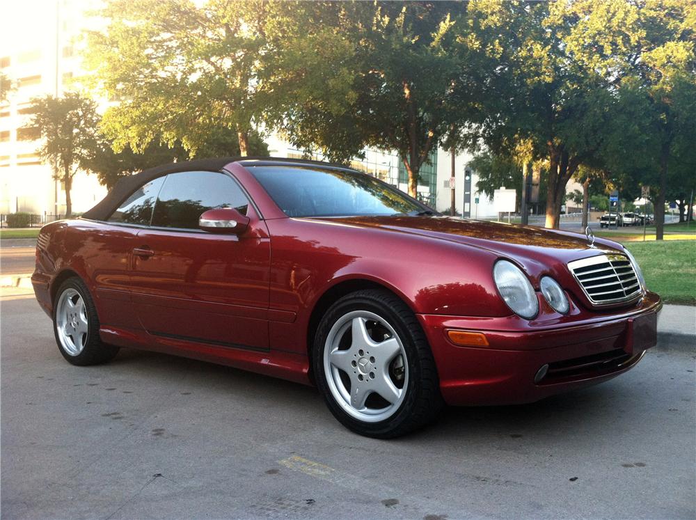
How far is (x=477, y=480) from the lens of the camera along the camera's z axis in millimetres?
3205

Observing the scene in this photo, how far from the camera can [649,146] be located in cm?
2997

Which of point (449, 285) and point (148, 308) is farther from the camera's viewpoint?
point (148, 308)

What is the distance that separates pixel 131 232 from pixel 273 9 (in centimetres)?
1873

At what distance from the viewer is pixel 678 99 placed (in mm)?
28953

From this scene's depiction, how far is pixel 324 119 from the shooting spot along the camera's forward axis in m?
25.7

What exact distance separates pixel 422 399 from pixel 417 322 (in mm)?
376

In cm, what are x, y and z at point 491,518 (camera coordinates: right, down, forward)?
(54, 98, 279)

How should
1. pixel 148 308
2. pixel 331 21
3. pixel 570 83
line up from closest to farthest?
pixel 148 308, pixel 331 21, pixel 570 83

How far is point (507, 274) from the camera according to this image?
3.52 metres

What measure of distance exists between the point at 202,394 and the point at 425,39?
75.5ft

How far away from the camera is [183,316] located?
4691 millimetres

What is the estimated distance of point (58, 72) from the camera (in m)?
65.2

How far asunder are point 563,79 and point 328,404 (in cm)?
2689

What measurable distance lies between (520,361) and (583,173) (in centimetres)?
3817

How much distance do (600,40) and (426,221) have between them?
2722 cm

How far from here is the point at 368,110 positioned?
84.3 feet

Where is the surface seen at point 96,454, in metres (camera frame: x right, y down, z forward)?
(-1.22, 0.95, 3.59)

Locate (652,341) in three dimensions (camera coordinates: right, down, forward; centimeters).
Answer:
(169, 45, 411)

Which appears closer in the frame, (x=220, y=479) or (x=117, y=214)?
(x=220, y=479)

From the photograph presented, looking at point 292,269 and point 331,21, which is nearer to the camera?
point 292,269

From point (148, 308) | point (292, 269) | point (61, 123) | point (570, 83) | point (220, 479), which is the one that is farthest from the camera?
point (61, 123)

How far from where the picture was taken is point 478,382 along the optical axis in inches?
138
